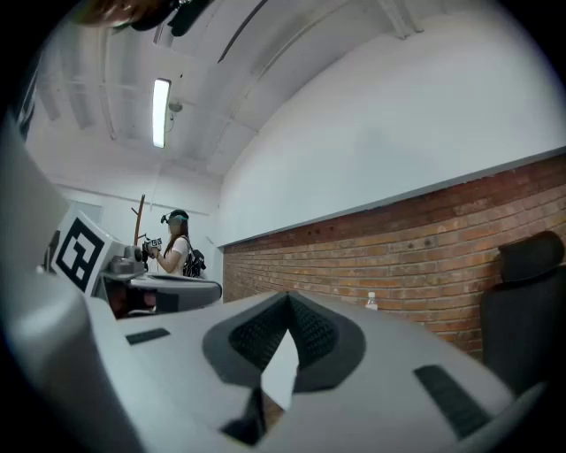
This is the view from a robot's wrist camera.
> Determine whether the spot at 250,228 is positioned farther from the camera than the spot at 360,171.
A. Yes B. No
A. Yes
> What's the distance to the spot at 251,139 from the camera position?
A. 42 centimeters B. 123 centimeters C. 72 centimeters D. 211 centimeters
D. 211 centimeters
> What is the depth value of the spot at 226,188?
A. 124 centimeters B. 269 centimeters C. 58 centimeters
B. 269 centimeters
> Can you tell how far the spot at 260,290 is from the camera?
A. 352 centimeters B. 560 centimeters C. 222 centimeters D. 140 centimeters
D. 140 centimeters
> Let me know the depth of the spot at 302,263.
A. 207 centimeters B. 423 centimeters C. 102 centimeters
C. 102 centimeters
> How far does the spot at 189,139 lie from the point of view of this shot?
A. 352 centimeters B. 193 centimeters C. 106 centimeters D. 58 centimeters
B. 193 centimeters
